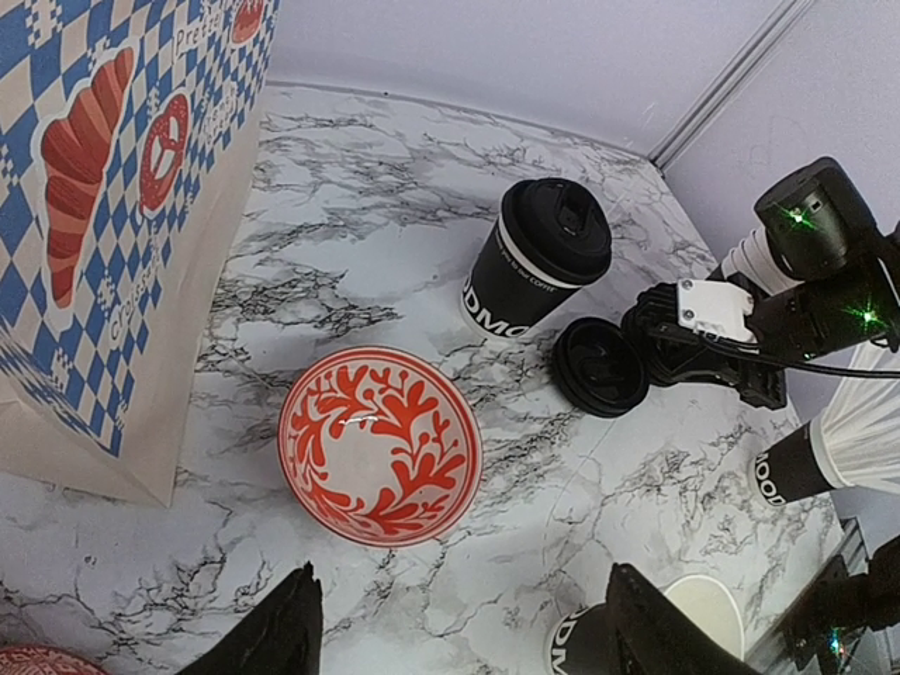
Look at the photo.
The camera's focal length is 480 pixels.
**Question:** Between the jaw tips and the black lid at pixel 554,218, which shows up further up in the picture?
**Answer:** the black lid at pixel 554,218

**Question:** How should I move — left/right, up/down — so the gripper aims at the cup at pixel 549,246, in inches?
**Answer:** right 2.2 inches; up 0.9 inches

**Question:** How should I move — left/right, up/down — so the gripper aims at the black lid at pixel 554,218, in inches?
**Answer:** right 2.4 inches; up 1.5 inches

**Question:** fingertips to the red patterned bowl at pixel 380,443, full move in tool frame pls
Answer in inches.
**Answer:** left 2.0 inches; down 3.5 inches; forward 7.0 inches

